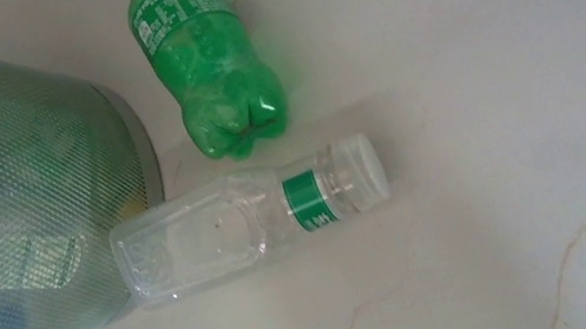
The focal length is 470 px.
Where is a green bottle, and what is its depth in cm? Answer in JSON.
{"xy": [189, 32], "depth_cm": 25.7}
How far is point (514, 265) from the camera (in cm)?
23.6
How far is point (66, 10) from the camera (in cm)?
39.2
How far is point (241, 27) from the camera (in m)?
0.28
